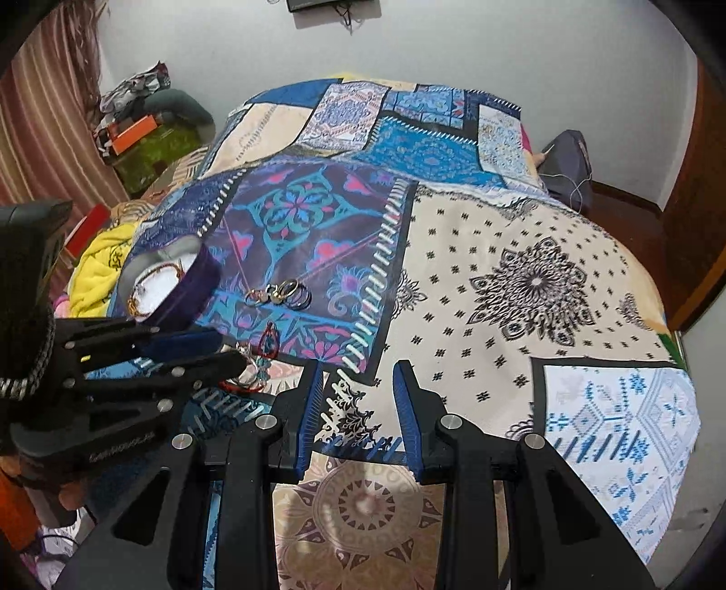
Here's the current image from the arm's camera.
From the lens, the spot at <253, 399> is about 16.3 cm away.
Looking through the camera, the spot at <275, 84> is about 114.3 cm away.
The spot at <253, 399> and the spot at <186, 107> sit about 177.5 cm from each other.
Looking through the camera, the spot at <175, 318> is about 19.2 cm away.
In this image, the depth of the spot at <186, 107> is roughly 112.1 cm.
The spot at <180, 364> appears at a camera distance of 12.6 cm.
